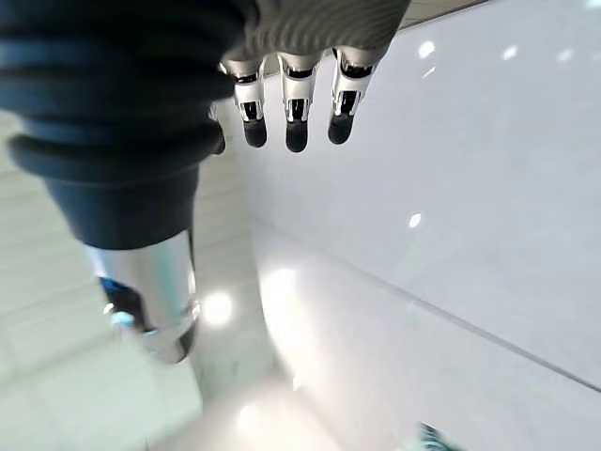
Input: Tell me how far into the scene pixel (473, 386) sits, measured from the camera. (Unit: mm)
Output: 732
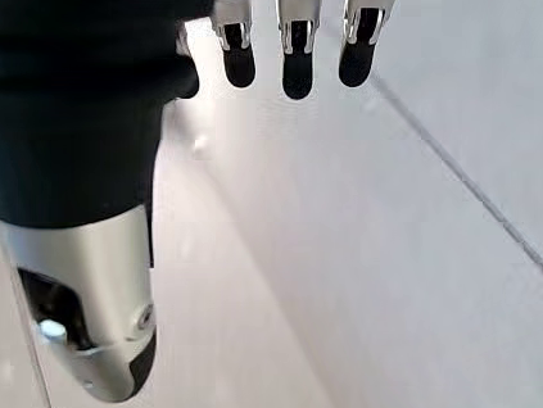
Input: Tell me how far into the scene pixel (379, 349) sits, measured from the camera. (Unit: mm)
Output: 889
